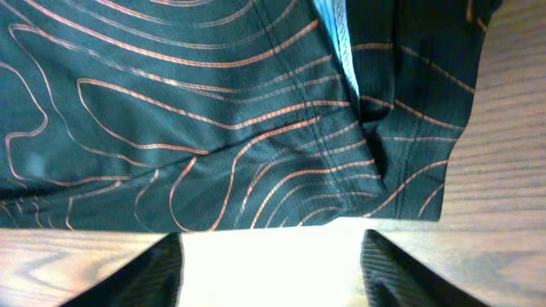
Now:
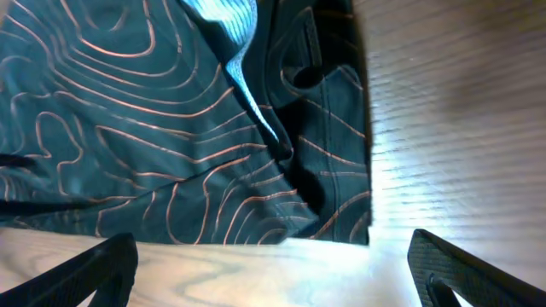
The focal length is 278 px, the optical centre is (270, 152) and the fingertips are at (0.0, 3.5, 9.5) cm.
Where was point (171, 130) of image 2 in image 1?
[198, 85]
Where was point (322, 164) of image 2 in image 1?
[401, 127]
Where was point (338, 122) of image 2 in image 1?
[439, 74]
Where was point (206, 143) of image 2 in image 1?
[252, 103]
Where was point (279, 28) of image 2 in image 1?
out of view
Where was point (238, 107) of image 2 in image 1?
[319, 50]
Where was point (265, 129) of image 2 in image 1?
[348, 81]
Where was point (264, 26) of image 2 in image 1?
out of view
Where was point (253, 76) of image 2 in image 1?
[369, 2]
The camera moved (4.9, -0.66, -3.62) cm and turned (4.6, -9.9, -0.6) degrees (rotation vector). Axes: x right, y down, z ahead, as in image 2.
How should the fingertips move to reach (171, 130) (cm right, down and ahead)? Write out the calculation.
In image 1: (198, 85)
Lens distortion: small
Corrected for the turn = (198, 85) rotated by (-4.6, 9.9, 0.6) degrees = (249, 109)
Shift in x = 249 − 171 = 78 px
Pixels from centre = 249 − 270 = -21 px
Depth = (focal length × move right − pixels from centre × move ahead) / shift = (278 × 4.9 − (-21) × (-3.62)) / 78 = (1362.2 − 76.02) / 78 = 1286.18 / 78 = 16.5 cm
Right of the camera = (x − centre x) × depth / focal length = (171 − 270) × 16.5 / 278 = -5.9 cm
Down from the camera = (y − centre y) × depth / focal length = (130 − 152) × 16.5 / 278 = -1.3 cm
From the fingertips = (right, down, depth) − fingertips = (-5.9, -1.3, 16.5) − (0.0, 3.5, 9.5) = (-5.9, -4.8, 7.0) cm
Between the fingers? no
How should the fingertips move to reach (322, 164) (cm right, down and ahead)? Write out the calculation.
In image 1: (401, 127)
Lens distortion: small
Corrected for the turn = (401, 127) rotated by (-4.6, 9.9, 0.6) degrees = (465, 150)
Shift in x = 465 − 322 = 143 px
Pixels from centre = 465 − 270 = 195 px
Depth = (focal length × move right − pixels from centre × move ahead) / shift = (278 × 4.9 − 195 × (-3.62)) / 143 = (1362.2 − (-705.9)) / 143 = 2068.1 / 143 = 14.5 cm
Right of the camera = (x − centre x) × depth / focal length = (322 − 270) × 14.5 / 278 = 2.7 cm
Down from the camera = (y − centre y) × depth / focal length = (164 − 152) × 14.5 / 278 = 0.6 cm
From the fingertips = (right, down, depth) − fingertips = (2.7, 0.6, 14.5) − (0.0, 3.5, 9.5) = (2.7, -2.9, 5.0) cm
Between the fingers? no
